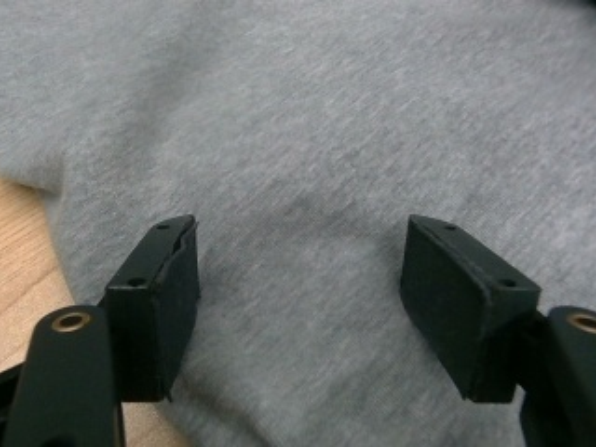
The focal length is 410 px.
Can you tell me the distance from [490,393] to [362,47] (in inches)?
4.37

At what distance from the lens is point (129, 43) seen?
0.13 meters

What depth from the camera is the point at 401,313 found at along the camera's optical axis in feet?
0.30

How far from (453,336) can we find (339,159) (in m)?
0.05

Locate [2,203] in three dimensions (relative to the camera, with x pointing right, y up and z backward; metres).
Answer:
(-0.090, 0.006, -0.115)

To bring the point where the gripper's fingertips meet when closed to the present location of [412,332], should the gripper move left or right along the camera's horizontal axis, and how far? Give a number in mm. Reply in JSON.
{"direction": "right", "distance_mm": 26}

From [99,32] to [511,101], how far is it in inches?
5.49

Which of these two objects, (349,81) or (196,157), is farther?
(349,81)

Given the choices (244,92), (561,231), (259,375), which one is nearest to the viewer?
(259,375)

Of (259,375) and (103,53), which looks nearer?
(259,375)

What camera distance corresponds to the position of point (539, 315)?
0.07 m

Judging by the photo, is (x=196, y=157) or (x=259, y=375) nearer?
(x=259, y=375)

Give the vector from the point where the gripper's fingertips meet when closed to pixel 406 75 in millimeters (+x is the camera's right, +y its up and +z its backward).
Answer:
(35, 54, -17)

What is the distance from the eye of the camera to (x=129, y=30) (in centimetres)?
13.7

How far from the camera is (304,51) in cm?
13.7

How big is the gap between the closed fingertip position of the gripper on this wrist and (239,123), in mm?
40

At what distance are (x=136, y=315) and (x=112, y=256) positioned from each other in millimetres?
34

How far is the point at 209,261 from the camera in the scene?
9.5 centimetres

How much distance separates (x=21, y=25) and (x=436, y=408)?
0.18 meters

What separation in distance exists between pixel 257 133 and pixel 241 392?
67 mm

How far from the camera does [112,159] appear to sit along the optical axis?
10.2 cm

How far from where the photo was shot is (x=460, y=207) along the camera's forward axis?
0.347 feet

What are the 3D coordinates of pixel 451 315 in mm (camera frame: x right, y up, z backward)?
(28, -17, -78)

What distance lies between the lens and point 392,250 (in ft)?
0.33

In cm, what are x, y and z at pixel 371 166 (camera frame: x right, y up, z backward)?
(1.9, 1.5, -10.7)

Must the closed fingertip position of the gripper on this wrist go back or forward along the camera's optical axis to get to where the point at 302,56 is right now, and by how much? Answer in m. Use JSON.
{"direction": "forward", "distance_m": 0.021}

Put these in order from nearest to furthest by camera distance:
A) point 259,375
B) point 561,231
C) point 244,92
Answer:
1. point 259,375
2. point 561,231
3. point 244,92
